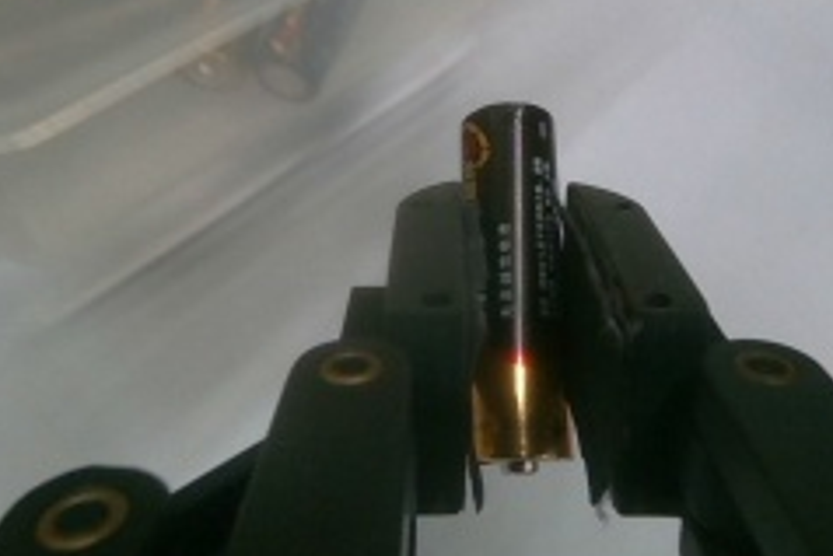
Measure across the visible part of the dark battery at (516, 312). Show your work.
Physical span ≈ 4.2 cm
Edge pixels: (507, 105), (524, 469)
Span in pixels = √((524 - 507)² + (469 - 105)²) = 364 px
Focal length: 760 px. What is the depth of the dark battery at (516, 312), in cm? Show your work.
Distance from the camera = focal length · physical span / span in pixels = 760 · 4.2 / 364 = 8.8 cm
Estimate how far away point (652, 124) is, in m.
0.210
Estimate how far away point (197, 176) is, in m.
0.165
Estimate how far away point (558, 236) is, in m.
0.091
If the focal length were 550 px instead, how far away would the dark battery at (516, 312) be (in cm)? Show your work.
Distance from the camera = focal length · physical span / span in pixels = 550 · 4.2 / 364 = 6.3 cm
